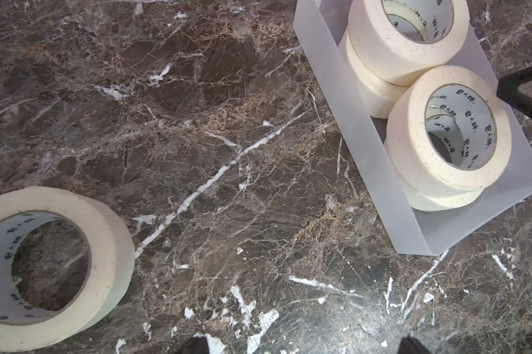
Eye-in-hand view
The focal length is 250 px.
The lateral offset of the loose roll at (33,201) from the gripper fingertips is 21 cm to the left.
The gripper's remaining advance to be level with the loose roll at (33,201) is 11 cm.
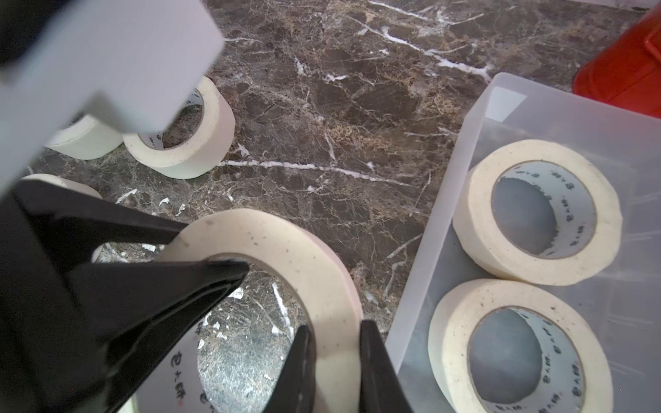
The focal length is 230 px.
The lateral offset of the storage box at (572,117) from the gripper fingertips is 22 cm to the right.
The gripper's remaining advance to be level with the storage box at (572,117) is 16 cm.
